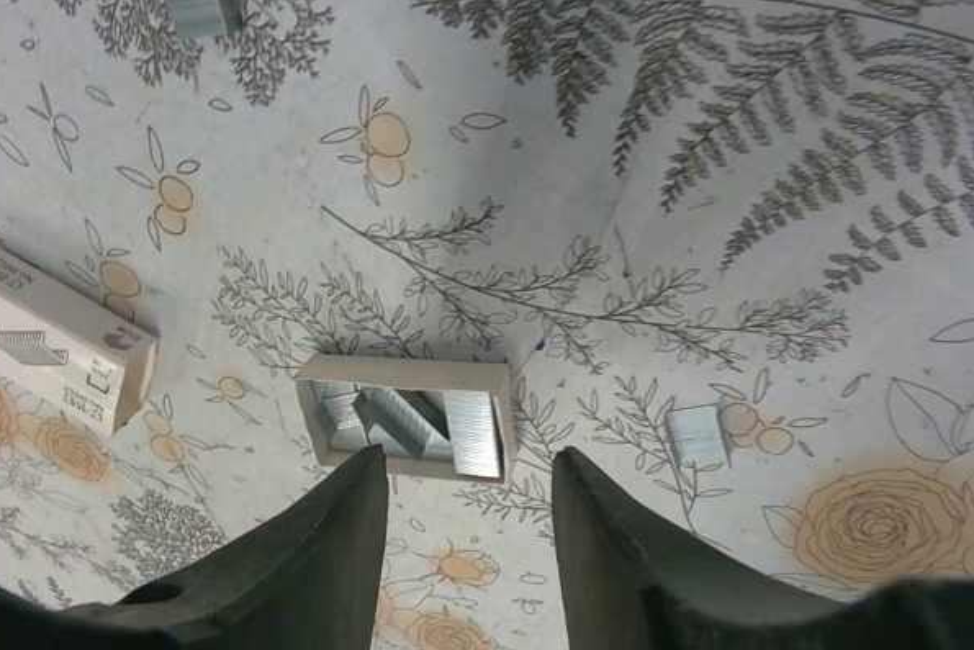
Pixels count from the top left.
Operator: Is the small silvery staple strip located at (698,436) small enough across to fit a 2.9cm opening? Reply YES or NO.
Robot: YES.
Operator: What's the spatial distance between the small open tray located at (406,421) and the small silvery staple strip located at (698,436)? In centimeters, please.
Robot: 7.4cm.
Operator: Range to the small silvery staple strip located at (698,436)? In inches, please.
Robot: 6.9in.
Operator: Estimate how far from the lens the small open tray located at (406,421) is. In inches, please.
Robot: 7.3in.
